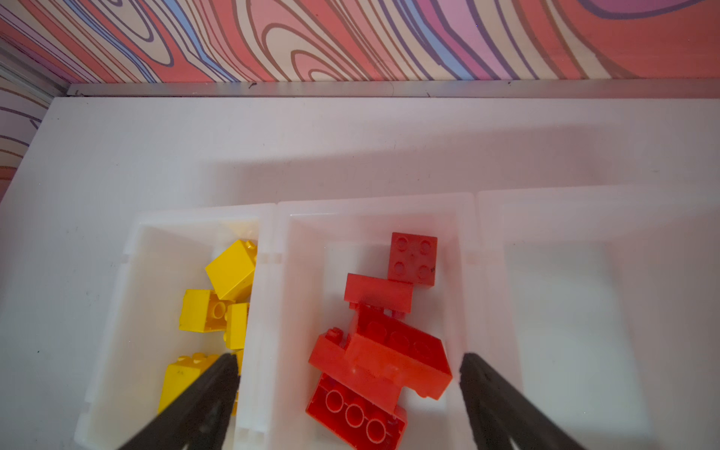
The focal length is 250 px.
Q: How far is point (204, 359) from where the picture was taken?
A: 20.7 centimeters.
Q: How far is point (315, 85) from where the picture was taken?
A: 31.4 centimeters.
Q: How far is point (618, 251) from where the picture was taken?
A: 17.5 centimeters.
Q: How far is point (224, 391) from where the picture was taken?
A: 8.3 centimeters.
Q: How far is point (408, 185) from where the picture was taken?
A: 23.6 centimeters.
